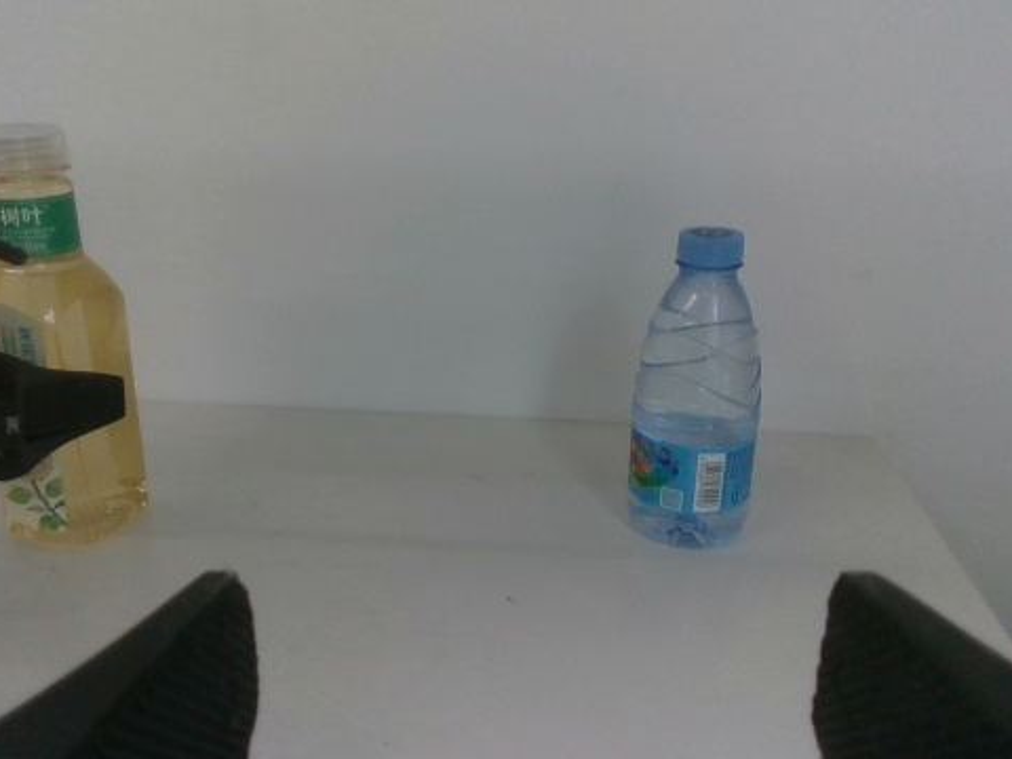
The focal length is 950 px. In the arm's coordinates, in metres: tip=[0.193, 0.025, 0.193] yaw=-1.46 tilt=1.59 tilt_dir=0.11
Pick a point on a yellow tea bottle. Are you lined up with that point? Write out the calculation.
Yellow tea bottle: at (45, 315)
Spot straight below the gripper: below the picture
Offset right in the picture ≈ -0.212 m
Offset up in the picture ≈ 0.324 m
Picture right, in the arm's axes = (cos(yaw), sin(yaw)) = (cos(-1.46), sin(-1.46)) = (0.111, -0.994)
Picture up, in the arm's axes = (-sin(yaw), cos(yaw)) = (0.994, 0.111)
Move = offset right × picture right + offset up × picture up = -0.212 × (0.111, -0.994) + 0.324 × (0.994, 0.111) = (0.299, 0.247) m
Goal = tip + move = (0.193, 0.025) + (0.299, 0.247) = (0.492, 0.272) m
Distance to move = √(0.299² + 0.247²) = 0.388 m
Lined up (within 0.02 m)? 0.388 ≥ 0.02, so no
